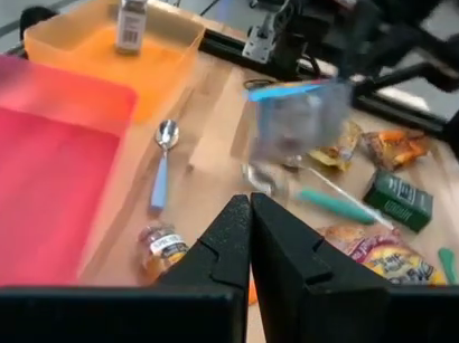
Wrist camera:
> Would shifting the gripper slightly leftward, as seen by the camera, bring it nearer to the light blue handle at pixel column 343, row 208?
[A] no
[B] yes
[A]
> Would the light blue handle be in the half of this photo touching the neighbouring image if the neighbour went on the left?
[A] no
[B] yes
[A]
